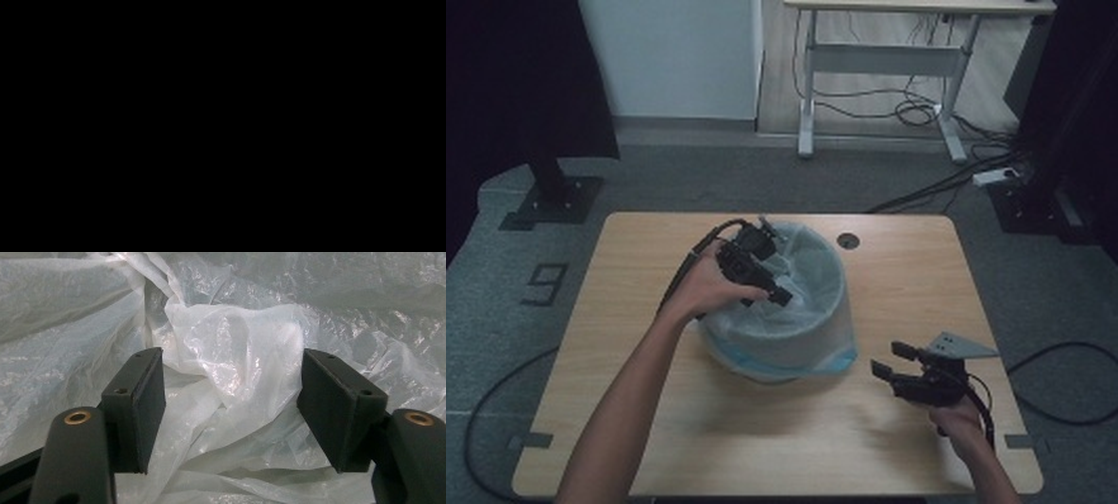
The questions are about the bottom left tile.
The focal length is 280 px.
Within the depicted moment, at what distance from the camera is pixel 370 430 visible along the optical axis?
80 millimetres

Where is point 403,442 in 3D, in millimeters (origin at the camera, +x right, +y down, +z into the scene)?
(43, 15, 66)

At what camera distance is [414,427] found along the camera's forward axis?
0.232 feet

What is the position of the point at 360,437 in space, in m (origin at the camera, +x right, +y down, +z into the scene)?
(0.040, 0.017, 0.081)

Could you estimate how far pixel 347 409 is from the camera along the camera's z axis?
3.19 inches

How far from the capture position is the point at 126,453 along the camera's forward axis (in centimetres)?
8.0

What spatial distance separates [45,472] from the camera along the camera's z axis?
0.06m

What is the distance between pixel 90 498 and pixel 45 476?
1.3 centimetres

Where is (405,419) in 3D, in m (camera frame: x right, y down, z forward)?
(0.049, 0.011, 0.074)

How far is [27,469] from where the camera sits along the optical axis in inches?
2.80

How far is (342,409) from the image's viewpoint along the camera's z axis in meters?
0.08

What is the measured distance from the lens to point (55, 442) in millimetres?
65

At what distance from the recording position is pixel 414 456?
6.2 centimetres
